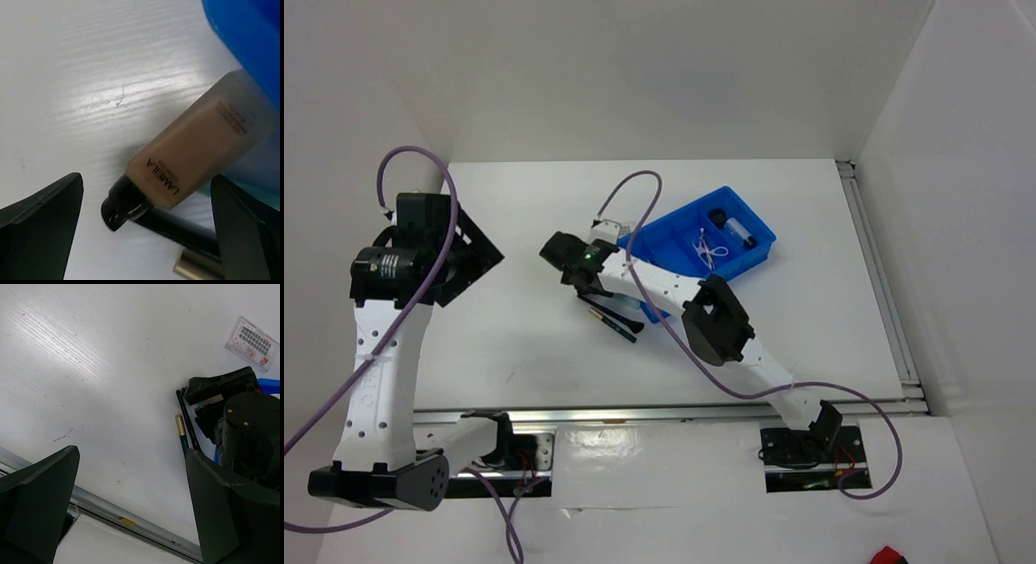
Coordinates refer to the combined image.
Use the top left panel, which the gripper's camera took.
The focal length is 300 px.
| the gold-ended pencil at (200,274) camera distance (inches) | 6.6 |
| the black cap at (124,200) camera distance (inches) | 6.1 |
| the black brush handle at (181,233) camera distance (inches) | 6.8 |
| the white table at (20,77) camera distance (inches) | 7.2 |
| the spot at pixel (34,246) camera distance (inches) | 3.8 |
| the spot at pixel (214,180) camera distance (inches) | 5.4 |
